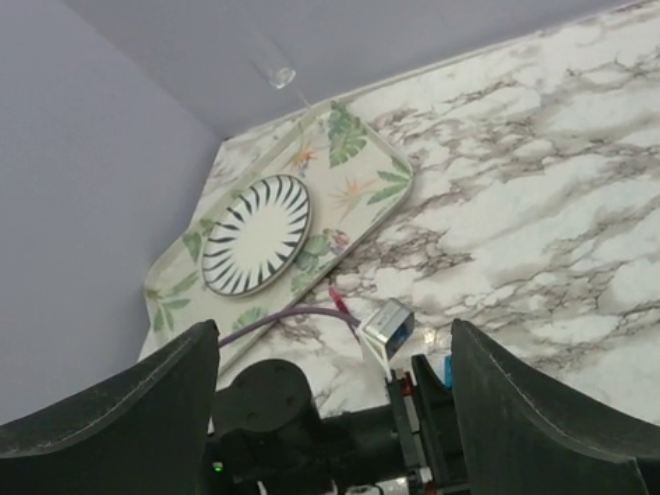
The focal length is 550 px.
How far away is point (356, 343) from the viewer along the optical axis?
0.62 metres

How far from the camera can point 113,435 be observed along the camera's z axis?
84 mm

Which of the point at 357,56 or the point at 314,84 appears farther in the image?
the point at 314,84

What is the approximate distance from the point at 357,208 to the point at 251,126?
405 millimetres

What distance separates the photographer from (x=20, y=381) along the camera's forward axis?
75.6 centimetres

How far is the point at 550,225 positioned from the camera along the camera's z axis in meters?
0.55

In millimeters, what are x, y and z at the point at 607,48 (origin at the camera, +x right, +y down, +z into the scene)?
(321, -231, 622)

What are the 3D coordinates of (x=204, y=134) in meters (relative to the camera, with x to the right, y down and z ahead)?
(-0.241, -0.217, 1.074)

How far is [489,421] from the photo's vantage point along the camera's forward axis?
4.03 inches

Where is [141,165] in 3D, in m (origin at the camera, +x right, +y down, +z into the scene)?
(-0.321, -0.140, 0.955)

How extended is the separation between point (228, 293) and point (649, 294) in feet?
1.73

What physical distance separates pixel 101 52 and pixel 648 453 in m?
1.01

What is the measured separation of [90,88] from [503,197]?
675 mm

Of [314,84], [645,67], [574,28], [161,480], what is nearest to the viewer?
[161,480]

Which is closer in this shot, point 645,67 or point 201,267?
point 645,67

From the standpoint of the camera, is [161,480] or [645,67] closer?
[161,480]

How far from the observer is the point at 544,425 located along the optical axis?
76 millimetres

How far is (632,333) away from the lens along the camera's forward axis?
44.8 cm

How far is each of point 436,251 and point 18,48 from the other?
67.0cm

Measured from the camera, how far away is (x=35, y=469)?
64mm

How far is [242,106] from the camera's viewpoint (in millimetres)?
1004

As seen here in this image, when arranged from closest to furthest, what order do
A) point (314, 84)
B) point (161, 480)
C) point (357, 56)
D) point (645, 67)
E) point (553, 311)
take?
point (161, 480), point (553, 311), point (645, 67), point (357, 56), point (314, 84)

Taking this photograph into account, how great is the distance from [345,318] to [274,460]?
29.0cm
